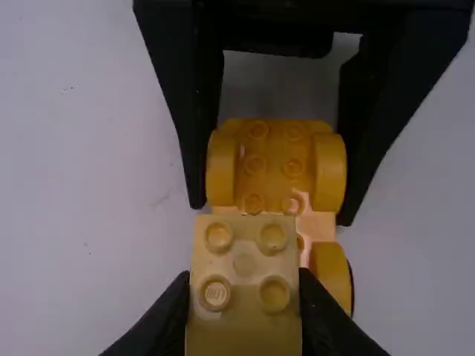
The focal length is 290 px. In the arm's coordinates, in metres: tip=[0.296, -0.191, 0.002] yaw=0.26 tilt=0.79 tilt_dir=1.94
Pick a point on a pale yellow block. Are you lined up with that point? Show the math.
Pale yellow block: at (243, 263)
Spot straight below the gripper: (245, 285)
Gap right in the picture ≈ 0.002 m
Gap up in the picture ≈ 0.006 m
Picture right, in the arm's axes = (cos(yaw), sin(yaw)) = (cos(0.26), sin(0.26)) = (0.966, 0.257)
Picture up, in the arm's axes = (-sin(yaw), cos(yaw)) = (-0.257, 0.966)
Move = gap right × picture right + gap up × picture up = 0.002 × (0.966, 0.257) + 0.006 × (-0.257, 0.966) = (0.000, 0.006) m
New position = tip + move = (0.296, -0.191) + (0.000, 0.006) = (0.296, -0.185) m
Length of the move = √(0.000² + 0.006²) = 0.006 m
Lined up (within 0.02 m)? 0.006 < 0.02, so yes
